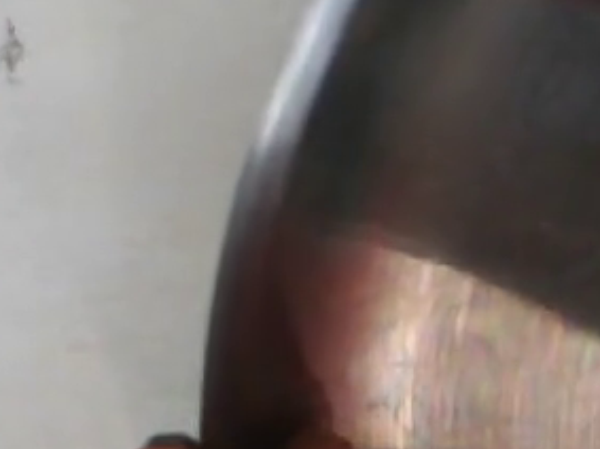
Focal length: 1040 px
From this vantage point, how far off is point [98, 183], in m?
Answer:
0.156m from the camera.
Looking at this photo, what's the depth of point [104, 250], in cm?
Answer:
16.0cm.
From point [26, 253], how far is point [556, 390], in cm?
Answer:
8.1cm
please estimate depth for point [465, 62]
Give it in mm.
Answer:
Depth: 115mm.
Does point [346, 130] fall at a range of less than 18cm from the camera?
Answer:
Yes.
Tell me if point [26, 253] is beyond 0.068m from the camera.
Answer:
Yes.
